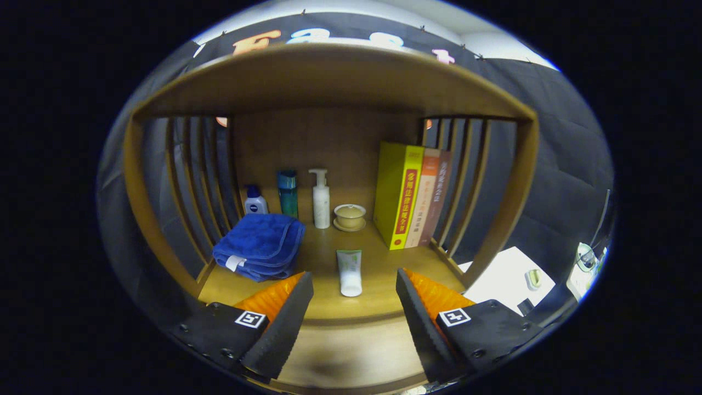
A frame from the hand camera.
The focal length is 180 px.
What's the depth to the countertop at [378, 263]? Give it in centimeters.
Around 37.4cm.
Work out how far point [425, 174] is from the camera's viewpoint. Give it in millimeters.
It's about 338mm away.
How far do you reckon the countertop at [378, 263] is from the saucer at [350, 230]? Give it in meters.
Around 0.141m.
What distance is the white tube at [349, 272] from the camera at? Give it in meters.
I'd estimate 0.310m.
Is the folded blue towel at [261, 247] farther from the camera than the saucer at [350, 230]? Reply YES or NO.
NO.
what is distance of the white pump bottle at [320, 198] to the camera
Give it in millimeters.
463mm from the camera.
